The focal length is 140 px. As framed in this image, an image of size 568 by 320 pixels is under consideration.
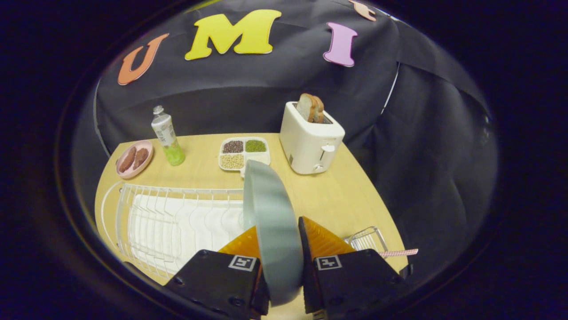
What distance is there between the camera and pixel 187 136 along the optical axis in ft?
1.61

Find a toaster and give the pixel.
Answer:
(310, 142)

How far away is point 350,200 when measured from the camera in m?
0.39

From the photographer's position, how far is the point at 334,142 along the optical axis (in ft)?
1.18

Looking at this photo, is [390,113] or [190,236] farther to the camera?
[390,113]

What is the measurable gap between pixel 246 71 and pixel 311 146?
0.38 m

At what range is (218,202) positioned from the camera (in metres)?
0.30

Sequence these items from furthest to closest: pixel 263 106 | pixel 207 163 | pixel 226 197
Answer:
pixel 263 106
pixel 207 163
pixel 226 197

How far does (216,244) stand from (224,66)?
59.4 cm

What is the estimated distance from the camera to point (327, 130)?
342 millimetres

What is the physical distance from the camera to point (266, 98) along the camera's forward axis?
490 millimetres

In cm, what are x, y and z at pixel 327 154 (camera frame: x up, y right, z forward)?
(3.1, 10.9, 38.3)

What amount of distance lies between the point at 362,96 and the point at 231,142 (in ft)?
2.17

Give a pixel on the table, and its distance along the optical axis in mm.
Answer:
(337, 195), 396 mm

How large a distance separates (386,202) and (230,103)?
1.05m

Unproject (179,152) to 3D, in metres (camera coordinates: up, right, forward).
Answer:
(0.040, -0.343, 0.355)

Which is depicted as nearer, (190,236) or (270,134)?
(190,236)

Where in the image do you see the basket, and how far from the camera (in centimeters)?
[368,239], 29.0 centimeters

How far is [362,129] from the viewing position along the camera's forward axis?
75.9cm

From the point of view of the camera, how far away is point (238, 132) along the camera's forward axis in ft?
1.88

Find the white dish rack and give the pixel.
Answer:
[173, 222]

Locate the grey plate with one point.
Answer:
(271, 222)
